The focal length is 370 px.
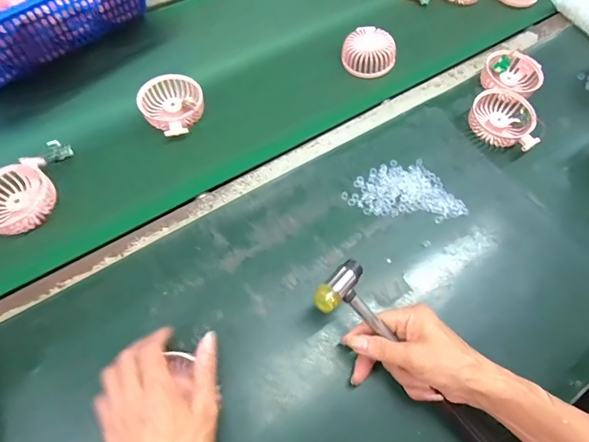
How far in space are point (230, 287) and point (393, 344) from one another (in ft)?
0.64

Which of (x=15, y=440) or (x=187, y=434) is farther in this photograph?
(x=15, y=440)

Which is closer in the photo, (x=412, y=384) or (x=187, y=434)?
(x=187, y=434)

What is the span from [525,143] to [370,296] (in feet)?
1.05

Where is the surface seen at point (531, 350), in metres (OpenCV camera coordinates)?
(0.270, 0.147, 0.410)

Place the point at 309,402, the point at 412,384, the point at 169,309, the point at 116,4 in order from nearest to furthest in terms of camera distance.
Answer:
the point at 412,384 → the point at 309,402 → the point at 169,309 → the point at 116,4

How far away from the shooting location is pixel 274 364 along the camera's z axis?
0.40 metres

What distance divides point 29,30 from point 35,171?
219 millimetres

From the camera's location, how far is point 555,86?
58.1 centimetres

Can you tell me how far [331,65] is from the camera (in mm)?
784

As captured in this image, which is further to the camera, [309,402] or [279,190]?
[279,190]

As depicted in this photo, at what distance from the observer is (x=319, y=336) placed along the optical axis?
0.42 metres

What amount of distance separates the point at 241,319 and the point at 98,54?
0.55 meters

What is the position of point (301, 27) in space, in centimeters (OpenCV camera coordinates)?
(1.5, -40.0, 77.1)

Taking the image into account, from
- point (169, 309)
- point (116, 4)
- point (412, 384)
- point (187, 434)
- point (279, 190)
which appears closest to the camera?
point (187, 434)

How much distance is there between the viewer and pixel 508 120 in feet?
1.77

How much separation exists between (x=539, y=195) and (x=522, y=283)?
0.14 m

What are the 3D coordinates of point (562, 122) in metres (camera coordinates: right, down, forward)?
(0.421, -0.154, 0.564)

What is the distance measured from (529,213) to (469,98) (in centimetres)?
20.4

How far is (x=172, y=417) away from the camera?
0.31m

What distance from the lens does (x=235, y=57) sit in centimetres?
76.0

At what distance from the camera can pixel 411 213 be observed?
483 mm

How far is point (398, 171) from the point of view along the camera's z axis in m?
0.51
